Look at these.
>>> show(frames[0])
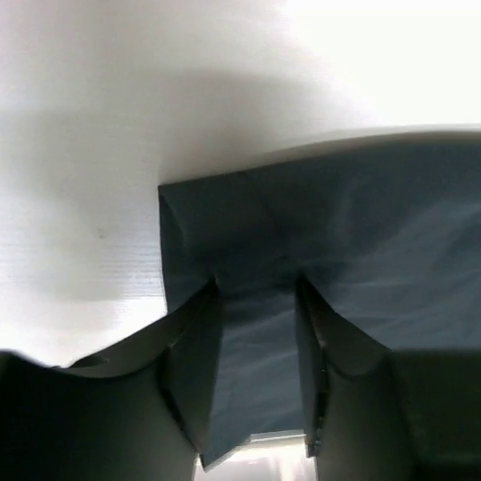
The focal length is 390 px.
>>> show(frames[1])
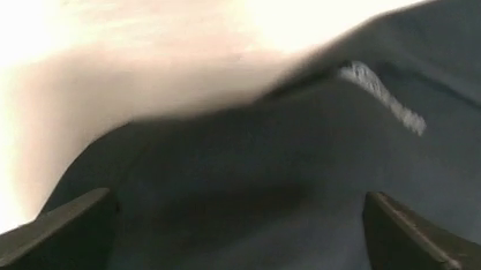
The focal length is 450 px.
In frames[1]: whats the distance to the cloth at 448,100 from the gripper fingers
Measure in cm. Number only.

11.6

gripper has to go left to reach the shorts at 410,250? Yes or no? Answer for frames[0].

no

